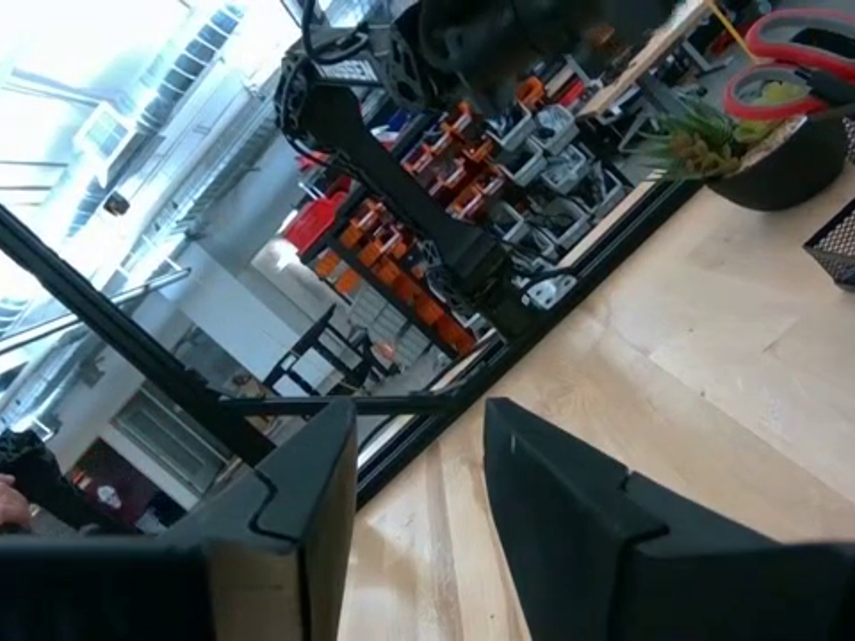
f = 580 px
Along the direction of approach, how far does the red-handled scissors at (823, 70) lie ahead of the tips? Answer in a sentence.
Along the tool axis, the red-handled scissors at (823, 70) sits beyond the tool tip by 26.5 cm.
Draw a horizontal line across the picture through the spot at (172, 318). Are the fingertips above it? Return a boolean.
False.
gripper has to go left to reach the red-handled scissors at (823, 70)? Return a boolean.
false
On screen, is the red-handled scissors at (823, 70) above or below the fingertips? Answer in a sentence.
The red-handled scissors at (823, 70) appears above the fingertips in the photo.
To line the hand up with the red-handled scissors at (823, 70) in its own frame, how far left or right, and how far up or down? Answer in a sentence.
Aligning the claw with the red-handled scissors at (823, 70) in the gripper's frame takes 25.8 cm right and 7.7 cm up.
